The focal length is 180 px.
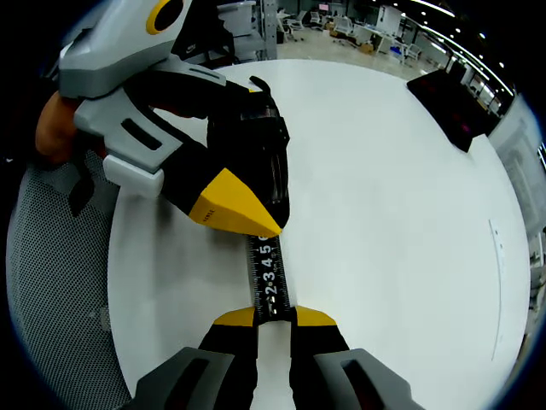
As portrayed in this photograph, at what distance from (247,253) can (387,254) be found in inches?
4.83

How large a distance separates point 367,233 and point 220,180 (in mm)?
129

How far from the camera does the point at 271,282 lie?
0.111 m

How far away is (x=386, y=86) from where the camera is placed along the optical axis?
250 mm

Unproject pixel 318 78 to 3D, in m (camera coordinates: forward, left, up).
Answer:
(0.251, -0.080, 0.255)

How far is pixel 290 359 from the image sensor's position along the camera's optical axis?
0.110 m

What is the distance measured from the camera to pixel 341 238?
5.74 inches

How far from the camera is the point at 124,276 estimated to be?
135 mm

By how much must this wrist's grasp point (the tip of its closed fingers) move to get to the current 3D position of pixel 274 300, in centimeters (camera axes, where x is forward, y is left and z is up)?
(-1.9, 0.4, 1.0)

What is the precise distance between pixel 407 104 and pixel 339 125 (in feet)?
0.694

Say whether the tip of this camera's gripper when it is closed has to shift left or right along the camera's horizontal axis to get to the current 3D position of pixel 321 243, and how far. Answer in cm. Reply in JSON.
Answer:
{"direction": "right", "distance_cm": 3.4}

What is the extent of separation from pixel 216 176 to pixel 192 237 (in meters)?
0.088

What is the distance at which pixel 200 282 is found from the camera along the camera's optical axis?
0.445 ft

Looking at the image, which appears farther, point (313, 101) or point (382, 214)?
point (313, 101)

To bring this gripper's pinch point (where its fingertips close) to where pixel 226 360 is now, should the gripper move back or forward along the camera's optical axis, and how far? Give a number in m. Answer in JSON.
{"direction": "back", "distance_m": 0.077}

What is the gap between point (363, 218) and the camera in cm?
15.1

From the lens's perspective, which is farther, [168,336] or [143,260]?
[143,260]

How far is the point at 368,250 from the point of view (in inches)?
5.53

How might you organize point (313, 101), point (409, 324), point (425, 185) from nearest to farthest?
point (409, 324) → point (425, 185) → point (313, 101)

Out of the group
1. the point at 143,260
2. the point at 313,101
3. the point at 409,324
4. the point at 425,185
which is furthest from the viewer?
the point at 313,101

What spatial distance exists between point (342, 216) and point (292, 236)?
0.049 meters

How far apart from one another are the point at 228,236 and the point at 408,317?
0.184 metres

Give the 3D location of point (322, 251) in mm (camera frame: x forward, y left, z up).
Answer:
(142, -39, -27)

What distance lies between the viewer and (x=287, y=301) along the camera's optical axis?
0.357 ft

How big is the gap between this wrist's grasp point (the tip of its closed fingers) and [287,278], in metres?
0.018

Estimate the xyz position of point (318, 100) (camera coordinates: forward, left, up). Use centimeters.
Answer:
(21.6, -6.3, 17.0)

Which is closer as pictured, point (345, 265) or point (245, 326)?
point (245, 326)
